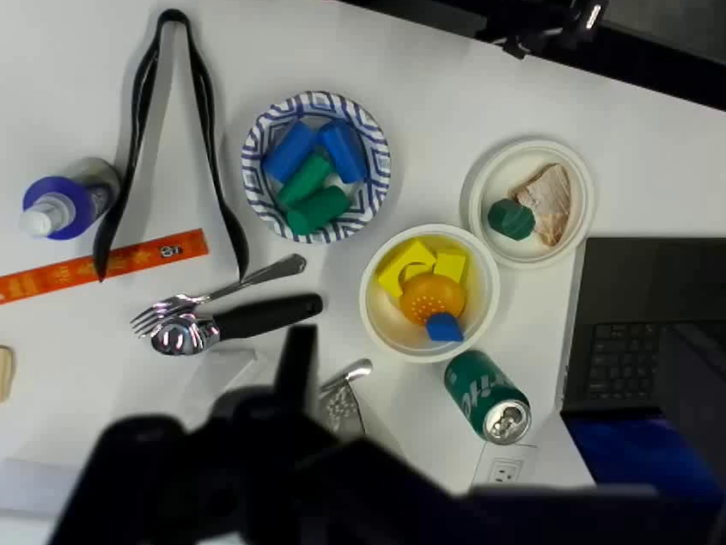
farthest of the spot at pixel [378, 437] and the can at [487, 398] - The spot at pixel [378, 437]
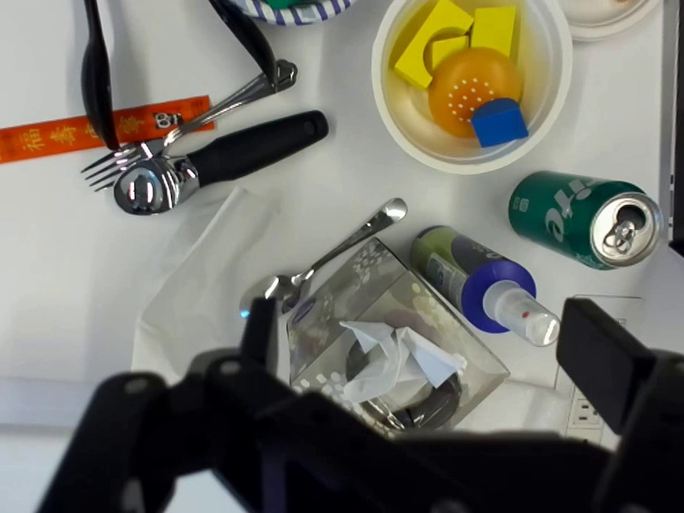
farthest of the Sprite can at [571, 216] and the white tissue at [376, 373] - The Sprite can
